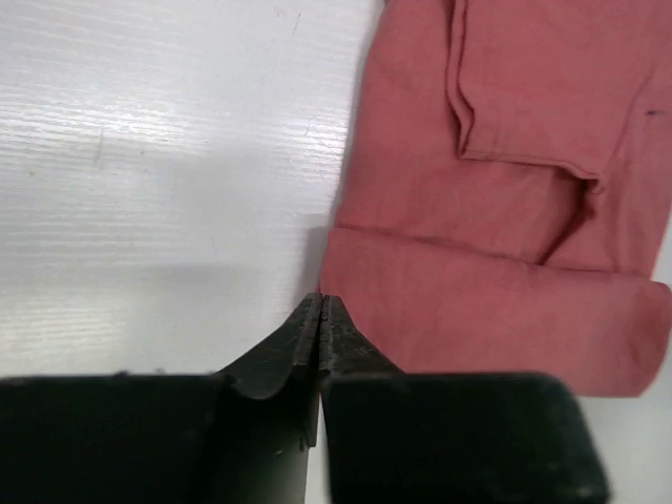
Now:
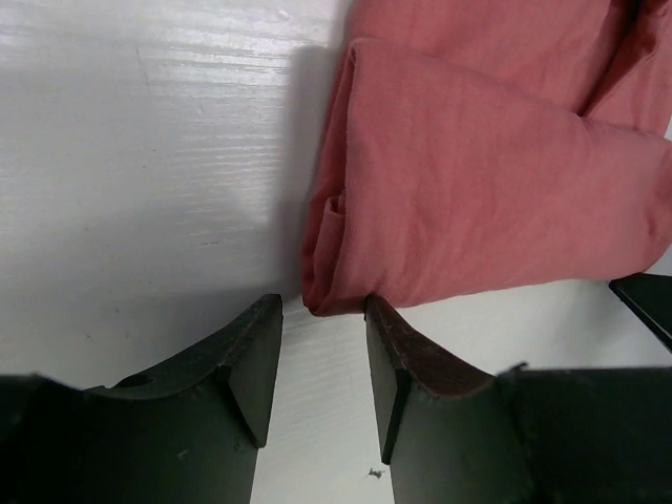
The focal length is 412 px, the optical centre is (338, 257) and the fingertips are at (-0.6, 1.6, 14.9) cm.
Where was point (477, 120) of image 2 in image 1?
[421, 272]
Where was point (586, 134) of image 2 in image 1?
[527, 278]
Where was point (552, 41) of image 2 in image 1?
[498, 215]
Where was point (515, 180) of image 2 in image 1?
[455, 312]
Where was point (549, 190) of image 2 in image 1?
[488, 320]
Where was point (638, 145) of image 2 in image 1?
[593, 284]
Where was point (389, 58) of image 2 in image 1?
[348, 239]
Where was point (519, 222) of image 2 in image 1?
[459, 342]
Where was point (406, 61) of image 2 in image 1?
[361, 240]
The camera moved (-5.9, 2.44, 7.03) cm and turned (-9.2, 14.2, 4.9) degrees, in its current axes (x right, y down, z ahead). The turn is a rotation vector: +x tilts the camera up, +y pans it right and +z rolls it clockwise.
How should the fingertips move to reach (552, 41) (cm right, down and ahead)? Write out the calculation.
Match in image 1: (498, 215)
Lens distortion: small
Without the rotation = (498, 215) rotated by (9.2, -14.2, -4.9) degrees = (385, 142)
Parallax in x = 385 - 552 = -167 px
Pixels from centre = 385 - 338 = 47 px
Depth = (focal length * move right - pixels from centre * move ahead) / parallax = (412 * (-5.9) - 47 * 7.03) / (-167) = (-2430.8 - 330.41) / (-167) = -2761.21 / (-167) = 16.5 cm
Right of the camera ~ 8.7 cm
Down from the camera ~ -8.8 cm
From the fingertips = (right, down, depth) - fingertips = (8.7, -8.8, 16.5) - (-0.6, 1.6, 14.9) = (9.3, -10.4, 1.6) cm
Between the fingers? no
